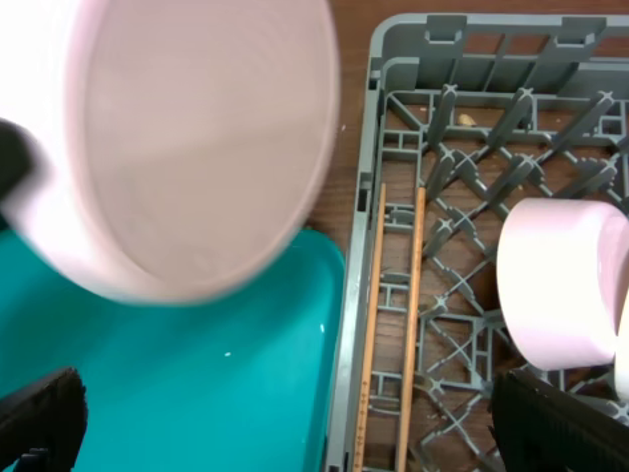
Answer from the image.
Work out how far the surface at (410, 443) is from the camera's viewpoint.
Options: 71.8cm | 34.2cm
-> 34.2cm
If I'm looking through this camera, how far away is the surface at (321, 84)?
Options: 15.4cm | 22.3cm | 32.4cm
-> 22.3cm
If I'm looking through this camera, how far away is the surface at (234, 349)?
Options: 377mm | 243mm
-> 377mm
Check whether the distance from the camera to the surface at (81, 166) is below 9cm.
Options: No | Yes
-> No
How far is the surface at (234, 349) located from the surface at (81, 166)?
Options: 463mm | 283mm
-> 283mm
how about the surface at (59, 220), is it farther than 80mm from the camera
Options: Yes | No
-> Yes
